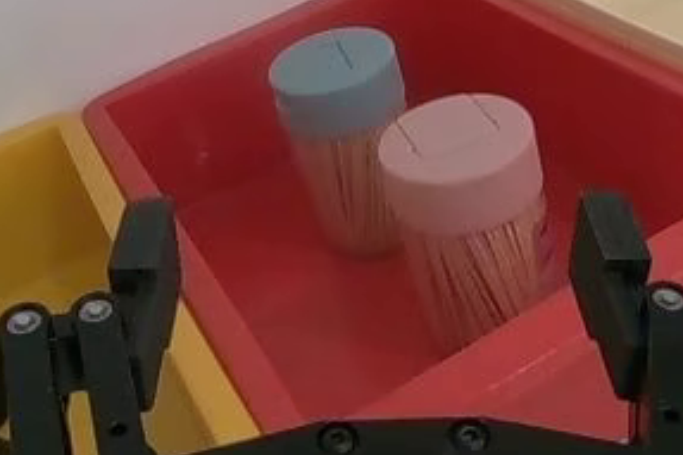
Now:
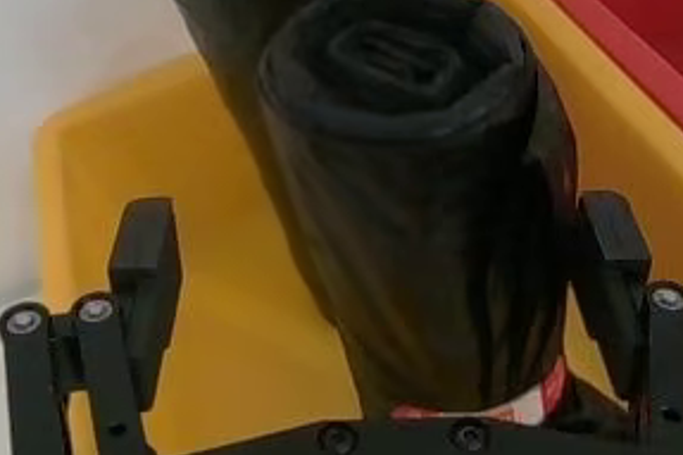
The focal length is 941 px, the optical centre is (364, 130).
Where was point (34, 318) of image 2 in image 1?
on the gripper
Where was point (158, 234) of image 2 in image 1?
on the gripper
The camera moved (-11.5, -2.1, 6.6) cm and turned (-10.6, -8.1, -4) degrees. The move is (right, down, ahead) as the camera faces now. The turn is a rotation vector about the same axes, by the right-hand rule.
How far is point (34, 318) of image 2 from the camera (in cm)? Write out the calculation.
Match in image 1: it moves with the camera, so can't triangulate
Estimated depth ≈ 15.3 cm
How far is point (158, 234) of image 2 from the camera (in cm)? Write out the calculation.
Match in image 1: it moves with the camera, so can't triangulate
Estimated depth ≈ 16.9 cm
